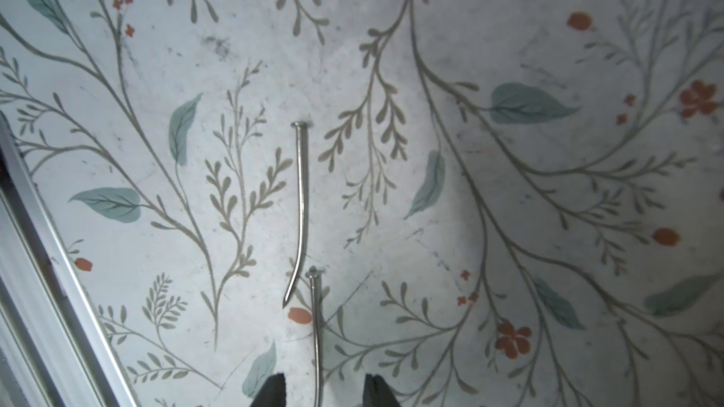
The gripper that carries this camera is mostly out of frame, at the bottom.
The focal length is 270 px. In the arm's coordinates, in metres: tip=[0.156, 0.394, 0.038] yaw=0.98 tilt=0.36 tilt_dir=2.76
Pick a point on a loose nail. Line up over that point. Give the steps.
Loose nail: pixel (317, 353)
Spot straight below the gripper: (334, 348)
Gap right in the image: about -0.007 m
Gap up in the image: about -0.002 m
Image right, in the arm's axes = (cos(yaw), sin(yaw)) = (cos(0.98), sin(0.98)) = (0.557, 0.830)
Image up, in the arm's axes = (-sin(yaw), cos(yaw)) = (-0.830, 0.557)
Move = gap right * image right + gap up * image up = -0.007 * (0.557, 0.830) + (-0.002) * (-0.830, 0.557) = (-0.002, -0.007) m
New position = tip + move = (0.156, 0.394) + (-0.002, -0.007) = (0.154, 0.387) m
Length of the move = sqrt((-0.002)^2 + (-0.007)^2) = 0.007 m
Lined up to begin with (within 0.02 m)? 0.007 < 0.02, so yes
